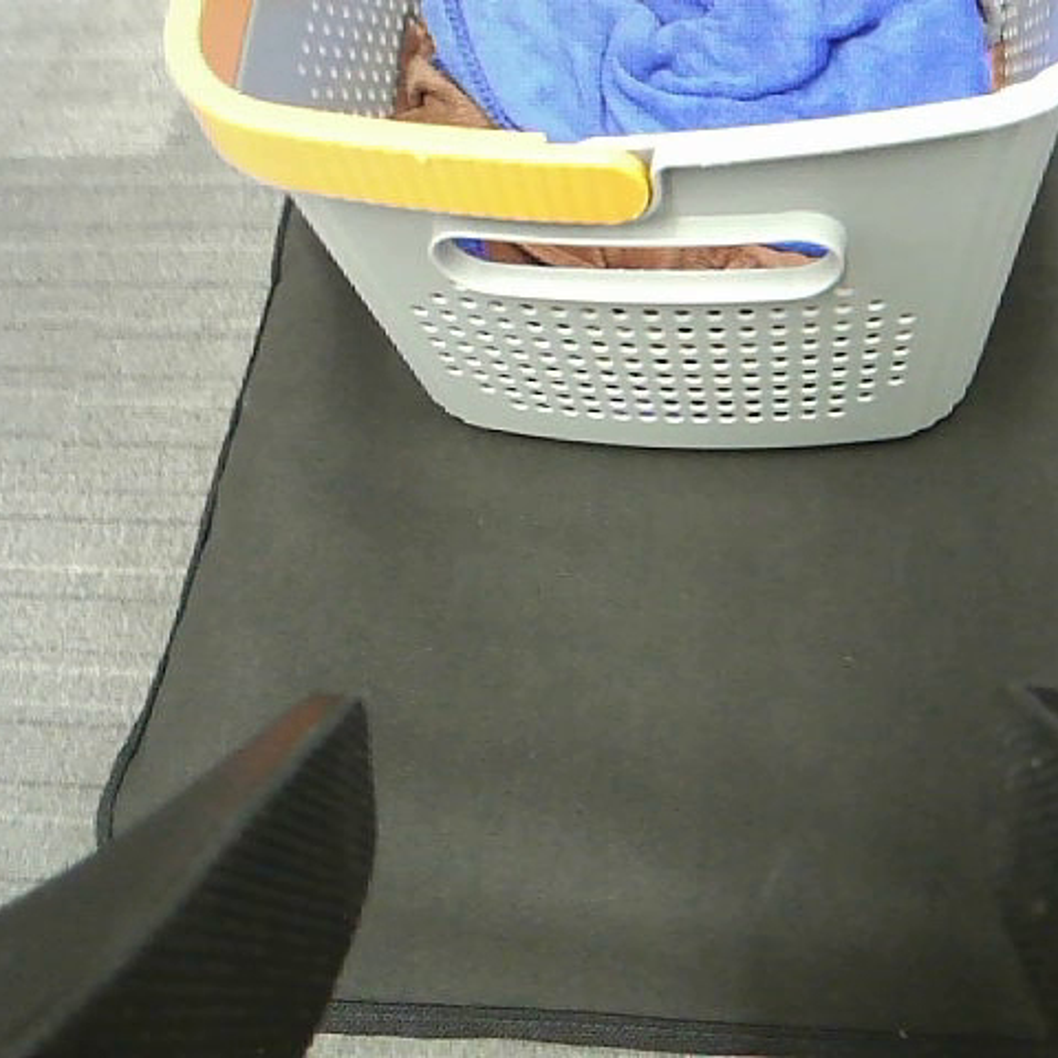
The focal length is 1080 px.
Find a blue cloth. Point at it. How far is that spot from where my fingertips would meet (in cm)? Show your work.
Where the fingertips would meet: pixel (673, 766), depth: about 12.1 cm
Blue cloth: pixel (583, 67), depth: about 45.8 cm
Ahead = object depth - fingertip depth = 45.8 - 12.1 = 33.7 cm
Right of the fingertips: about -3.8 cm
Down from the fingertips: about -20.5 cm
Total distance = sqrt(ahead^2 + right^2 + down^2) = sqrt(33.7^2 + (-3.8)^2 + (-20.5)^2) = 39.6 cm
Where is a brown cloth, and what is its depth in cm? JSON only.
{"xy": [430, 98], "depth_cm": 44.6}
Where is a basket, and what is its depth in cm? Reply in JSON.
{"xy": [858, 342], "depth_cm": 36.0}
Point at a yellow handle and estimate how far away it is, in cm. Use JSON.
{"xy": [298, 148], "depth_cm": 28.5}
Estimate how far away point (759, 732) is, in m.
0.39
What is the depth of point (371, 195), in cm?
29.3
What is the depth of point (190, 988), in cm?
7.8
